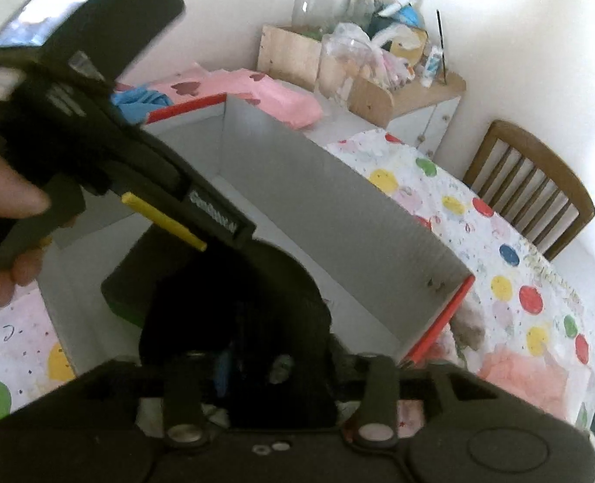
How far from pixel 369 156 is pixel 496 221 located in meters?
0.22

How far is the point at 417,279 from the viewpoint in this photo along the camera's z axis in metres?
0.22

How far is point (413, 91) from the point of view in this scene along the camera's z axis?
0.67 m

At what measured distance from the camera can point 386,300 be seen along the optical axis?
0.26 m

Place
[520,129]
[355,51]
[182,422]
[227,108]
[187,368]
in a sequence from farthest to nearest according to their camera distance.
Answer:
1. [520,129]
2. [355,51]
3. [227,108]
4. [187,368]
5. [182,422]

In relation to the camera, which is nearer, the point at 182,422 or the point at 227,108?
the point at 182,422

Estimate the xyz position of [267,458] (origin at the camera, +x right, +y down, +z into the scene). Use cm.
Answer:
(-0.5, 4.1, 5.2)

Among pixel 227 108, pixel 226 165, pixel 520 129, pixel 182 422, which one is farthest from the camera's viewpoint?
pixel 520 129

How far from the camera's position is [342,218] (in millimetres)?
258

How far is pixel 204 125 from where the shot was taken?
29.5 centimetres

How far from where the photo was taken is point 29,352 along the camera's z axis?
18.1 centimetres

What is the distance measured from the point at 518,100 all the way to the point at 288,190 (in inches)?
37.43

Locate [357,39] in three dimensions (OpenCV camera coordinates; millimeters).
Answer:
(104, -344, 467)

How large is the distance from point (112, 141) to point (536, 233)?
1.14 metres

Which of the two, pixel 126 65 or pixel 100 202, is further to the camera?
pixel 100 202

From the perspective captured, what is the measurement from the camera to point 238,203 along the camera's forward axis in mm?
336

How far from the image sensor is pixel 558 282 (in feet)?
1.22

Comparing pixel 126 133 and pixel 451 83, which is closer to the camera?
pixel 126 133

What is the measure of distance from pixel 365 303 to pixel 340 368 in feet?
0.61

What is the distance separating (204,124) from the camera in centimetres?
29.3

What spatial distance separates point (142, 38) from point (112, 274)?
0.18 m

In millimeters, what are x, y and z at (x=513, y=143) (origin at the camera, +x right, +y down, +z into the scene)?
(675, -318, 818)

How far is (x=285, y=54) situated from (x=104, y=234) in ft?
1.69
